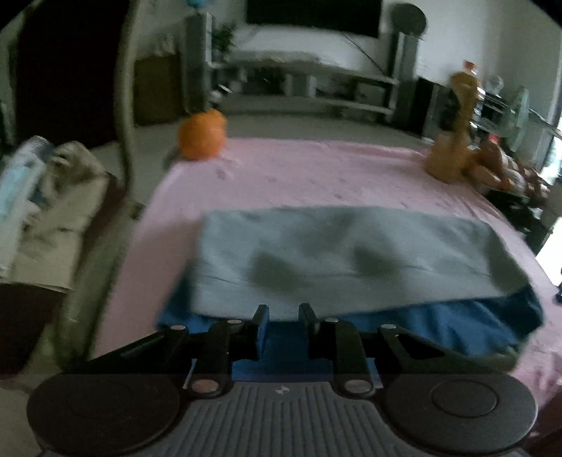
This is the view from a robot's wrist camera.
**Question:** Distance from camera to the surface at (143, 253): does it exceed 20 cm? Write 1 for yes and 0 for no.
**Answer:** 1

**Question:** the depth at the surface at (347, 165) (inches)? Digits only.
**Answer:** 19.6

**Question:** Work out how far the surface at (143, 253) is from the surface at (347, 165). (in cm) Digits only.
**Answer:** 40.5

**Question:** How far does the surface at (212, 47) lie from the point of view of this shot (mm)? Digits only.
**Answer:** 1659

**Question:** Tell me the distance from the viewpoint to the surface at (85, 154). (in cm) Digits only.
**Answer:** 28.7

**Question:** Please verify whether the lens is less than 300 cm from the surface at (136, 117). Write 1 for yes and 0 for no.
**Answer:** 1

